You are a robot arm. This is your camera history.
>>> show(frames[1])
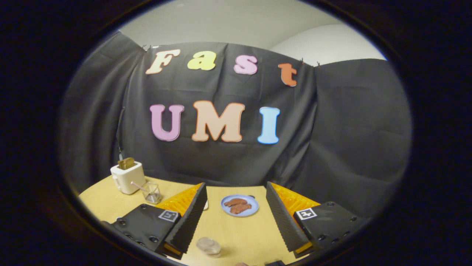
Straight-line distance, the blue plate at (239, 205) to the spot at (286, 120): 77 centimeters.
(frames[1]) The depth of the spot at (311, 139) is 95 centimeters.
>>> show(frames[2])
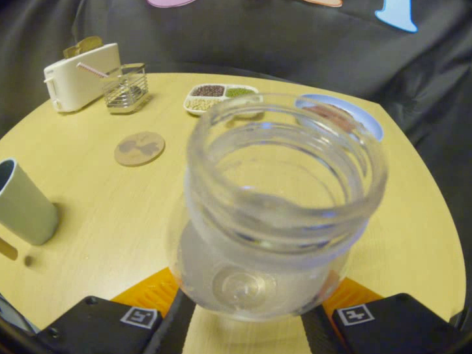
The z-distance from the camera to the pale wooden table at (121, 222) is 22 centimeters.
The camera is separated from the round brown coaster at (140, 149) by 31 centimeters.
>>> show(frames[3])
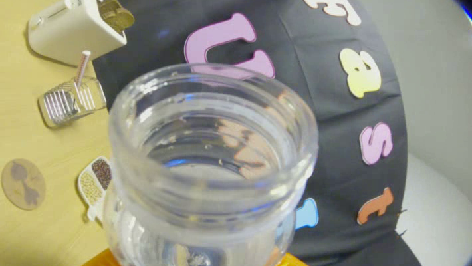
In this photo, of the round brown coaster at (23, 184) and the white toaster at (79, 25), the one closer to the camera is the round brown coaster.
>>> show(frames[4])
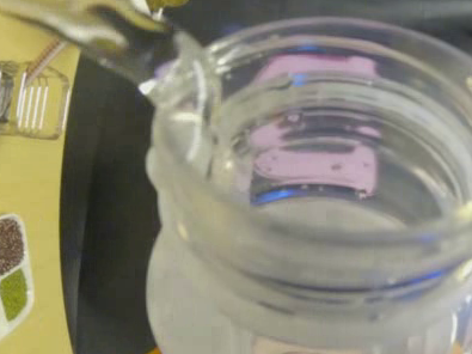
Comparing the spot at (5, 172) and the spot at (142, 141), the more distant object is the spot at (142, 141).
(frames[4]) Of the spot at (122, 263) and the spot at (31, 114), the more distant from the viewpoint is the spot at (122, 263).
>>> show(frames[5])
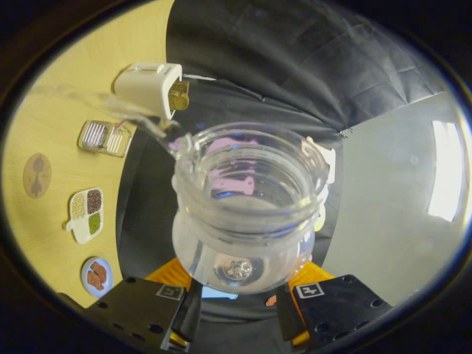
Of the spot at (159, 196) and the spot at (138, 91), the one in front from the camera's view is the spot at (138, 91).
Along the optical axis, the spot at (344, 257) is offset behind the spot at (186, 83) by 61 centimeters.
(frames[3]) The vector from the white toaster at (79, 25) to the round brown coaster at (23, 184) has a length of 33 centimeters.
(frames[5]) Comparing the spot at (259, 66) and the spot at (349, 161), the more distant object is the spot at (349, 161).
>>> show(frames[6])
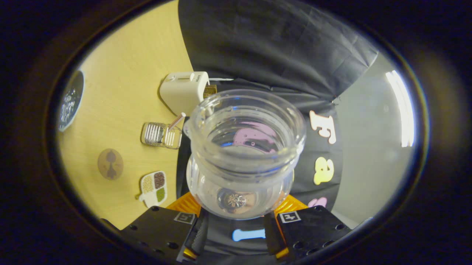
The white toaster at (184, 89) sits 33 centimeters from the camera.
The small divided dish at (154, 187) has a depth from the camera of 30 centimeters.
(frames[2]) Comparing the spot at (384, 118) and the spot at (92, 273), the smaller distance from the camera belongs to the spot at (92, 273).
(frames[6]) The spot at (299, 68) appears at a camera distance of 68 centimeters.
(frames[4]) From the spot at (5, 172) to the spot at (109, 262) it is 35 centimeters.
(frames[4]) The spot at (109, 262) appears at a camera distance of 72 centimeters.
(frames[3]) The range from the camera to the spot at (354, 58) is 87 centimeters.
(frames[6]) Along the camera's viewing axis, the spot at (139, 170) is 26 centimeters out.
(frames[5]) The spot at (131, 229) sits 58 centimeters from the camera.
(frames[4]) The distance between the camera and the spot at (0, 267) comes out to 40 centimeters.
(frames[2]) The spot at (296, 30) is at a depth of 50 centimeters.
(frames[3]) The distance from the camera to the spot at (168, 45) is 72 centimeters.
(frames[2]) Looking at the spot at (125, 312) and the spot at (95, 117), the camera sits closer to the spot at (125, 312).
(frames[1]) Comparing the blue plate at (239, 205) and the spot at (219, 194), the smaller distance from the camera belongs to the blue plate at (239, 205).
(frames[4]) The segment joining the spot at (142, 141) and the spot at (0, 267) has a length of 42 centimeters.
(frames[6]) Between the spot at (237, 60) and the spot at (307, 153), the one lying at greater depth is the spot at (307, 153).
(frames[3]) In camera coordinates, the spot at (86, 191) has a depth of 32 centimeters.
